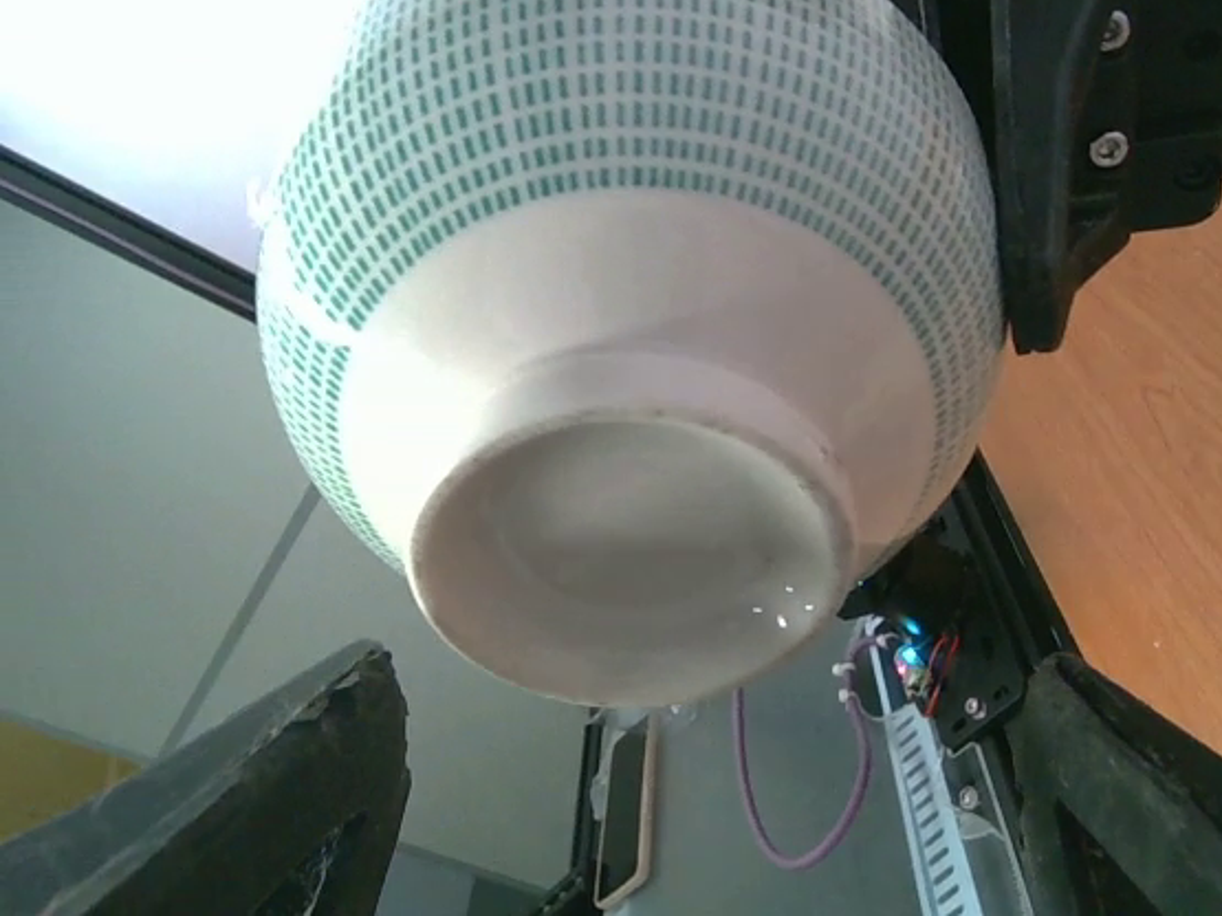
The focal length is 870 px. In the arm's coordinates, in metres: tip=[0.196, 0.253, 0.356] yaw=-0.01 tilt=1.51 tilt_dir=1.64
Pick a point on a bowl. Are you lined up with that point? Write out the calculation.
Bowl: at (633, 311)
Spot straight below the gripper: (717, 676)
Gap right in the image ≈ 0.025 m, after correcting for the viewing angle (in raw pixels, the point is left of the landing spot)
Gap up in the image ≈ 0.015 m
Image right, in the arm's axes = (cos(yaw), sin(yaw)) = (cos(-0.01), sin(-0.01)) = (1.000, -0.010)
Image up, in the arm's axes = (-sin(yaw), cos(yaw)) = (0.010, 1.000)
Move = gap right × image right + gap up × image up = 0.025 × (1.000, -0.010) + 0.015 × (0.010, 1.000) = (0.025, 0.015) m
Target = tip + move = (0.196, 0.253) + (0.025, 0.015) = (0.221, 0.268) m
Distance to move = √(0.025² + 0.015²) = 0.029 m
Lined up (within 0.02 m)? 0.029 ≥ 0.02, so no
